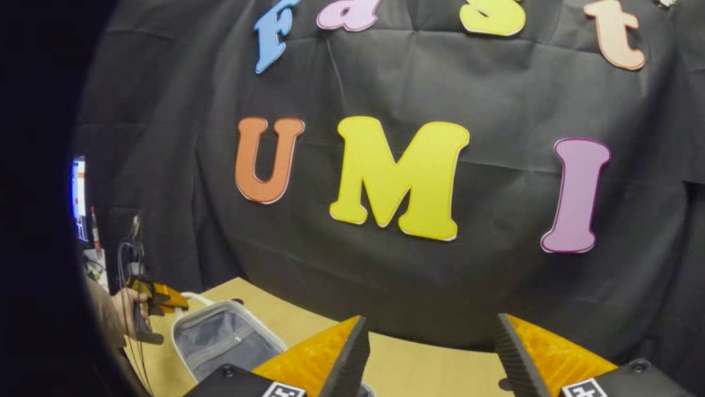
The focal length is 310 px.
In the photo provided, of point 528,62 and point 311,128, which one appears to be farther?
point 311,128

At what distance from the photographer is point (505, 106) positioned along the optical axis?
0.629 m

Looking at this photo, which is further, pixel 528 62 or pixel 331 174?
pixel 331 174

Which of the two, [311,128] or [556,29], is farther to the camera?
[311,128]

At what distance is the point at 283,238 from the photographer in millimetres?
985

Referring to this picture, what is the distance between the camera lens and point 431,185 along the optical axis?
0.706 meters

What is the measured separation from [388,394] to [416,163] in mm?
641

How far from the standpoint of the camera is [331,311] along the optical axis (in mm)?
901

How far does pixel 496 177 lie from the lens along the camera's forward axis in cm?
64.2

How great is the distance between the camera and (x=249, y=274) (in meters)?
1.115

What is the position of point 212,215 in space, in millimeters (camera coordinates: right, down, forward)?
(-620, 84, 1195)

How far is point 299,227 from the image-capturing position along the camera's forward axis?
940mm

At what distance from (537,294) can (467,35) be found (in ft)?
2.706

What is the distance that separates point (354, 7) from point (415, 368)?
4.075ft

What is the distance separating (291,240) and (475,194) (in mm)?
602

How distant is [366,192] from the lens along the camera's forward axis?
0.795 meters

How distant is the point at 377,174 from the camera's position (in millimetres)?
773

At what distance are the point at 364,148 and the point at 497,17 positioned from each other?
0.575 metres

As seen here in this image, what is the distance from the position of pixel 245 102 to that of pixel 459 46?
81.3cm

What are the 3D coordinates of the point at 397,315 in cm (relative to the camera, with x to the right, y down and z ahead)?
(10.9, 37.8, 78.6)

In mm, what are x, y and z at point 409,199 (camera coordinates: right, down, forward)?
(143, 4, 744)
